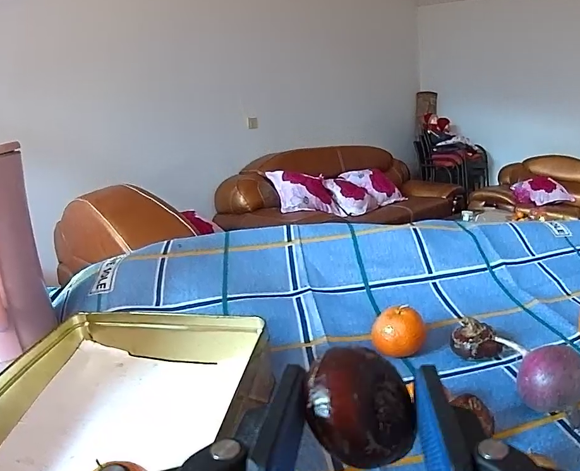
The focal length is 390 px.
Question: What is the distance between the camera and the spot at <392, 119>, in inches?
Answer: That's 161.4 inches.

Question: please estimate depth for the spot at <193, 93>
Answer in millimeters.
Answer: Its depth is about 2606 millimeters.

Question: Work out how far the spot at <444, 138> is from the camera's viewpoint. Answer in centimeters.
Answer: Estimated at 386.9 centimeters.

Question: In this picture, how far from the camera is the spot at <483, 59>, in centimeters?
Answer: That's 371.7 centimeters.

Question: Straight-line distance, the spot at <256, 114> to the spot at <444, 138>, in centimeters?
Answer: Looks like 211.9 centimeters.

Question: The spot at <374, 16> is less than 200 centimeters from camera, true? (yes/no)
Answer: No

